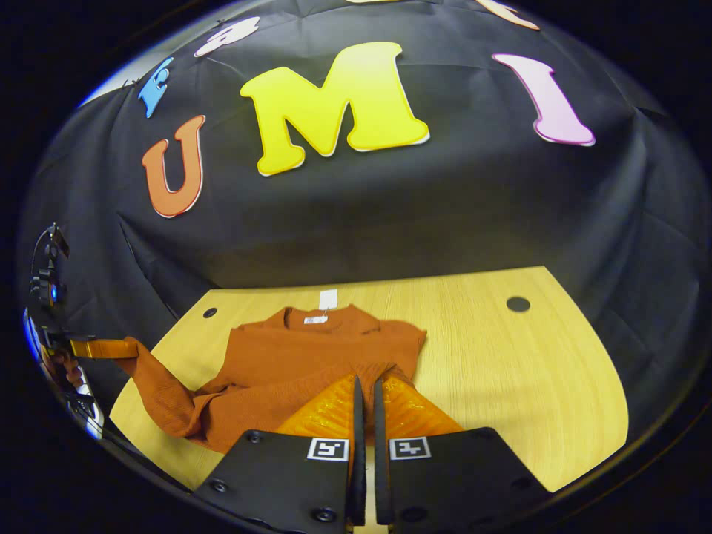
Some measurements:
The estimated depth of the garment located at (308, 353) from the camera is 41.3 cm.
The scene depth at pixel (221, 276) is 68.4 cm.
Pixel (225, 257) has a depth from the camera of 62.5 cm.
Weighing the table located at (523, 371) against pixel (434, 305) for camera distance, the nearer is the table located at (523, 371).
Between pixel (244, 313) and pixel (492, 116), the one more in the foreground is pixel (492, 116).
Between pixel (294, 277) and pixel (305, 101), the one lying at greater depth is pixel (294, 277).
The actual distance between the garment located at (308, 353) and the table located at (523, 371) is close to 38.1 cm.
The vector from pixel (434, 305) to pixel (305, 101) has a length of 56.1 cm.
